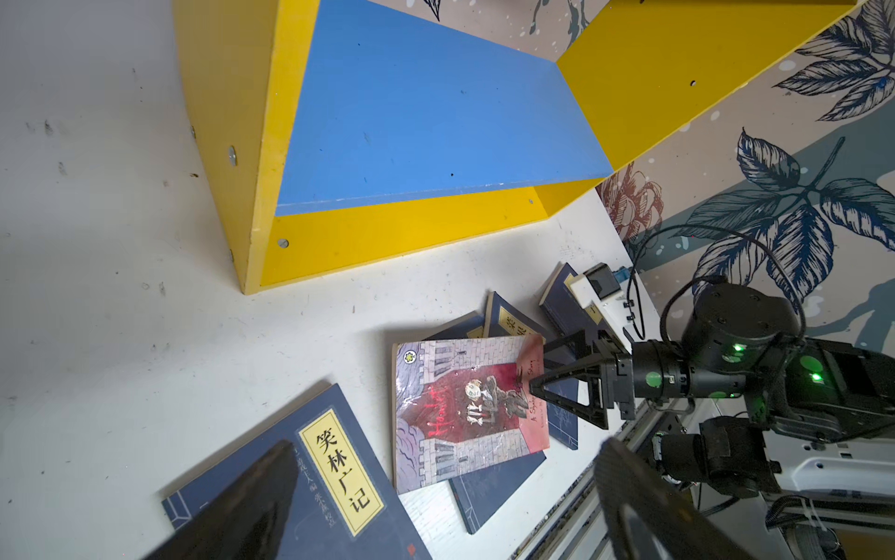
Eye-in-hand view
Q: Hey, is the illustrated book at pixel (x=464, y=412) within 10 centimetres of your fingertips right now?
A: no
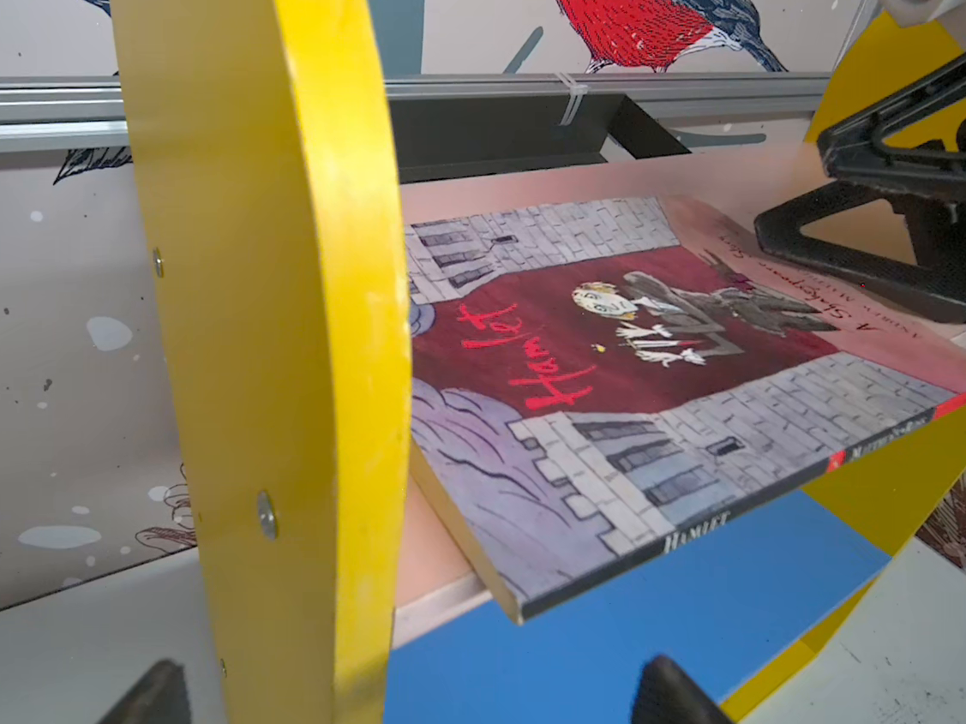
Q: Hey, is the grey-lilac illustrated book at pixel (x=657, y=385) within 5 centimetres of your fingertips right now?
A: no
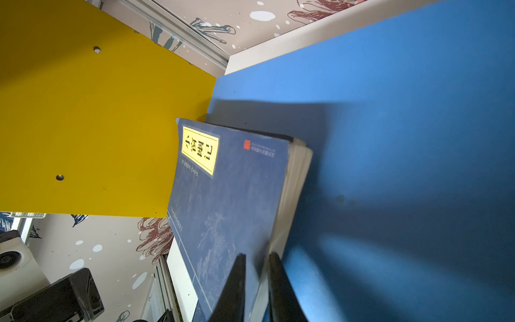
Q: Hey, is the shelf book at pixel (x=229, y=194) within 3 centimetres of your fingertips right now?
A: no
